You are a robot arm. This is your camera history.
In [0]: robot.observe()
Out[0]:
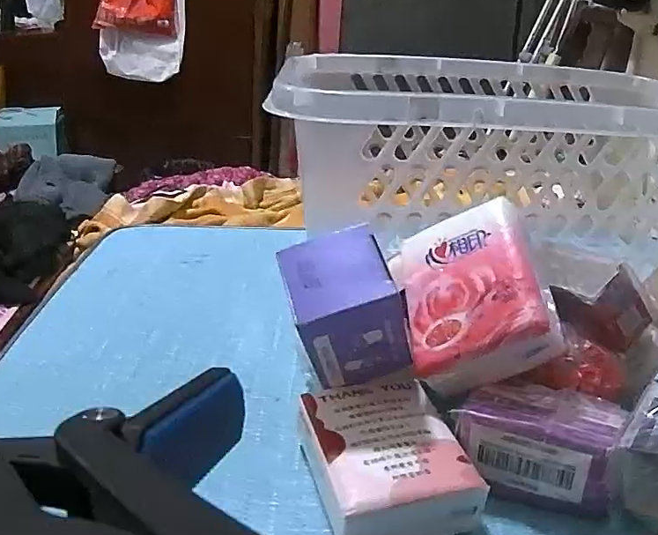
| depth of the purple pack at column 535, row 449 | 21.8 centimetres |
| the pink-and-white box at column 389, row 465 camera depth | 21.4 centimetres |
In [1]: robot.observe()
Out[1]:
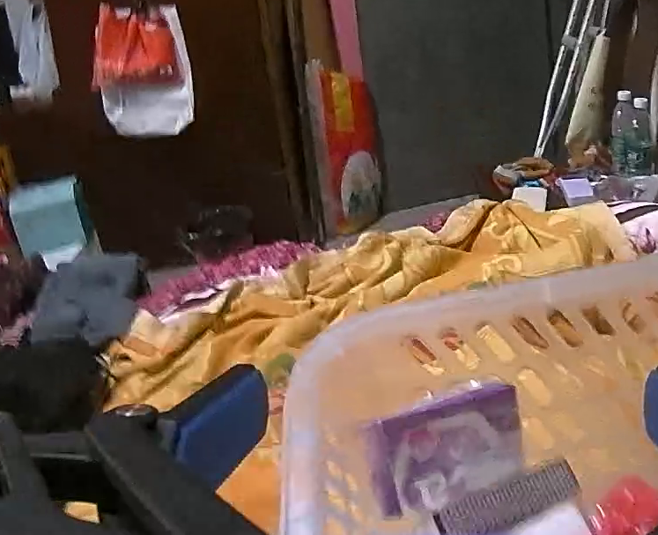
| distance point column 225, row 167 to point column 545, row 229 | 145.0 centimetres |
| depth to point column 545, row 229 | 103.2 centimetres |
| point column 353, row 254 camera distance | 118.1 centimetres |
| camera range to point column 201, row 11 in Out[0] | 225.1 centimetres |
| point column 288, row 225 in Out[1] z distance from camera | 234.1 centimetres |
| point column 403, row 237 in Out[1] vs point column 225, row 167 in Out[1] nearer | point column 403, row 237 in Out[1] |
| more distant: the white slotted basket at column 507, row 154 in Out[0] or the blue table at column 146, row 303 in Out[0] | the blue table |
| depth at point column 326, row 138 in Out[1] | 238.0 centimetres |
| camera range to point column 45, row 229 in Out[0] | 115.4 centimetres |
